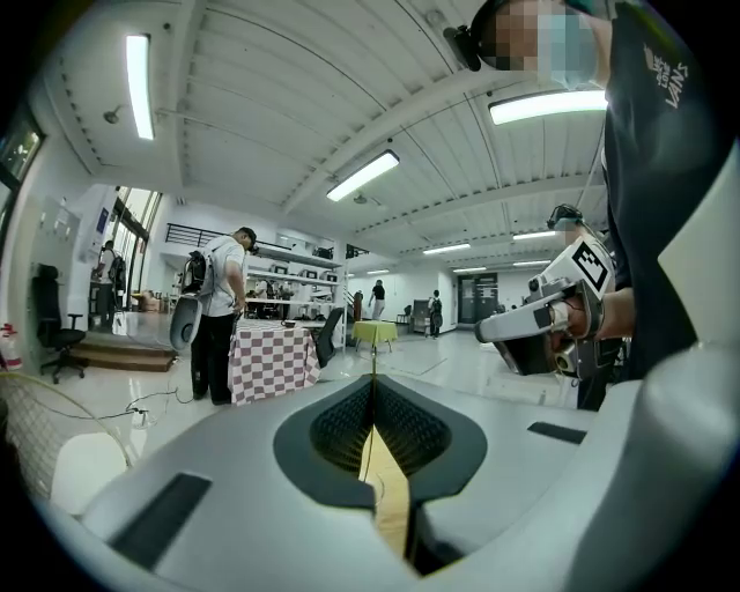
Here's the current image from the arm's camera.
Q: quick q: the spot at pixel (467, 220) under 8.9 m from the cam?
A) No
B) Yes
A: B
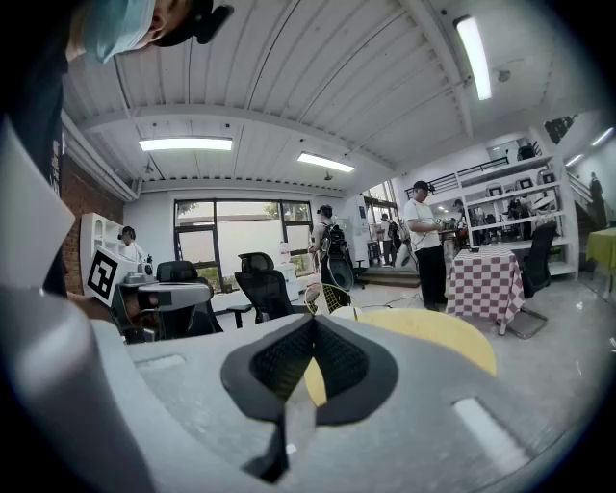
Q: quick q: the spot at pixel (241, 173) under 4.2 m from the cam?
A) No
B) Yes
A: B
